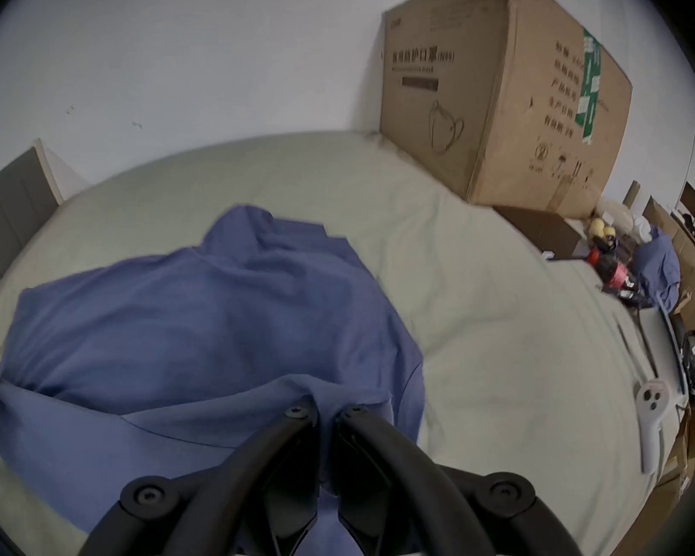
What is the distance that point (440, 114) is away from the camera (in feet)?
1.452

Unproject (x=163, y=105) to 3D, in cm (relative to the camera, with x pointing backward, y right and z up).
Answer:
(-56.0, -63.4, 63.2)

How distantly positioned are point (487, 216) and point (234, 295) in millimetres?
420

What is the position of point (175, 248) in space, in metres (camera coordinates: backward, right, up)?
(-0.280, -0.236, 0.043)

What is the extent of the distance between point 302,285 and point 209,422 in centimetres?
13.9

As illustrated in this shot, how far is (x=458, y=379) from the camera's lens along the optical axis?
0.183 meters

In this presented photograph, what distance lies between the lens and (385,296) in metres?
0.228

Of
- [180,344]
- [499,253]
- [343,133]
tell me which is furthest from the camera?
[343,133]

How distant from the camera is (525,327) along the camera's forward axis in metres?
0.224

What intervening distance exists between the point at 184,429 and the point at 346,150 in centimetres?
65.7

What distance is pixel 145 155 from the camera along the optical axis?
65.6cm

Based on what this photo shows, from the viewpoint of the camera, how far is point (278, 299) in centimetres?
21.2

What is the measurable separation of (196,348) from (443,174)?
21.17 inches

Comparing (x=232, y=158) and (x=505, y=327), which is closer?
(x=505, y=327)

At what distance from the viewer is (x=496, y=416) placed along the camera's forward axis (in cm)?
15.9

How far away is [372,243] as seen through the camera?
303mm

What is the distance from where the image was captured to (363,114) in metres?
0.787

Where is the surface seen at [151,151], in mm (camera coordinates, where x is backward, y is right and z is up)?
(-656, -738, 505)

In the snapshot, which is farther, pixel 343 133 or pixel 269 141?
pixel 343 133

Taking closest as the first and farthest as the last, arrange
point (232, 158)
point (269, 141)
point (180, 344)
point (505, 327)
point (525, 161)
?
point (180, 344)
point (505, 327)
point (525, 161)
point (232, 158)
point (269, 141)

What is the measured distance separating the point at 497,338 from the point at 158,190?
682 millimetres

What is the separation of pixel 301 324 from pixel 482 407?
169 mm

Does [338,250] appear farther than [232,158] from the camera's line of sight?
No
